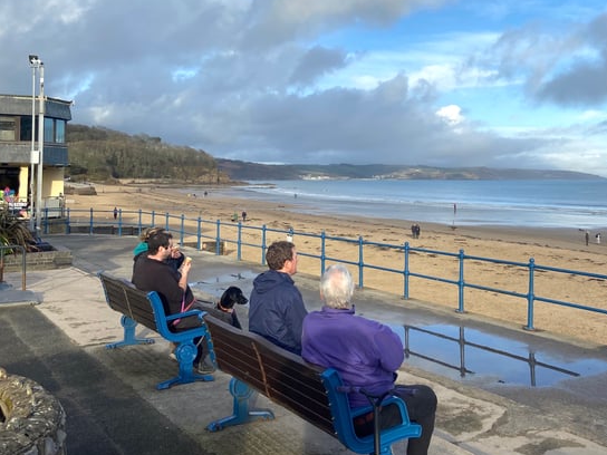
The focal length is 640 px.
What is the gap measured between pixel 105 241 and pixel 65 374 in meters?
12.3

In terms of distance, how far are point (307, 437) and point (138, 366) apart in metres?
2.31

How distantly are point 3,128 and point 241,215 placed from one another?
21805mm

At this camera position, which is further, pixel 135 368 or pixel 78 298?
pixel 78 298

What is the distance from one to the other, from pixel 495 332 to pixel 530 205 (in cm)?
6833

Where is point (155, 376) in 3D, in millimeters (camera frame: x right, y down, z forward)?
(-1287, 1303, 5707)

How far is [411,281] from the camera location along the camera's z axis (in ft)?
57.5

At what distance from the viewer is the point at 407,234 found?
34489 mm

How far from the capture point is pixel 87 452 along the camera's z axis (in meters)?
4.13

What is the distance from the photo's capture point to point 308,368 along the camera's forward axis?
3279 mm

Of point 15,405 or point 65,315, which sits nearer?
point 15,405

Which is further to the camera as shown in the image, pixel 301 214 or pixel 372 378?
pixel 301 214

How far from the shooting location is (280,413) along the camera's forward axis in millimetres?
4802

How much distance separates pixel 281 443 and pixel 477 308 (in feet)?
32.3

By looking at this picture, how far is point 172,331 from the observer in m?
5.55

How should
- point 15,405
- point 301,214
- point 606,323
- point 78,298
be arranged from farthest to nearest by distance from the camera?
point 301,214, point 606,323, point 78,298, point 15,405

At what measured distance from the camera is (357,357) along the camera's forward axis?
331cm

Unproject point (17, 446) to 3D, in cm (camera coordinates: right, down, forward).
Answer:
(-115, 88, 268)

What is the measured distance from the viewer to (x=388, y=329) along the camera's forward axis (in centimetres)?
331

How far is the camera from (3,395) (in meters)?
3.45

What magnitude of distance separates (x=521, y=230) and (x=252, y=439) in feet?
123

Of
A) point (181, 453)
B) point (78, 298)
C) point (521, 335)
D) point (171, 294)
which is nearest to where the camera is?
point (181, 453)

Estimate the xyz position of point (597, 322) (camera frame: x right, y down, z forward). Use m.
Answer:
(5.87, 1.91, 12.41)
